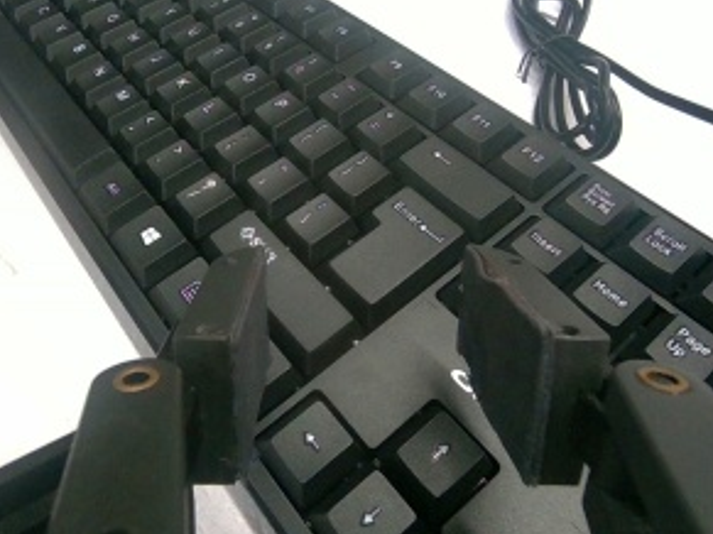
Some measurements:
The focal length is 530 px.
Q1. Tell me the distance from the camera to the Enter key near (363, 270). Answer in a sentence.
A1. The camera sees the Enter key near (363, 270) at a depth of 14 centimeters.

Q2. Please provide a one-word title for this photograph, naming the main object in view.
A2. Keyboard

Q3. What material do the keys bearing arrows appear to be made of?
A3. Black plastic

Q4. Quick one: depth of pixel (657, 424)? Answer in a sentence.
A4. The camera sees pixel (657, 424) at a depth of 6 centimeters.

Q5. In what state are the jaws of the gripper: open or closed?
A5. Open

Q6. Is pixel (694, 400) less than 5 centimeters out from the lens? Answer yes or no.
A6. No.

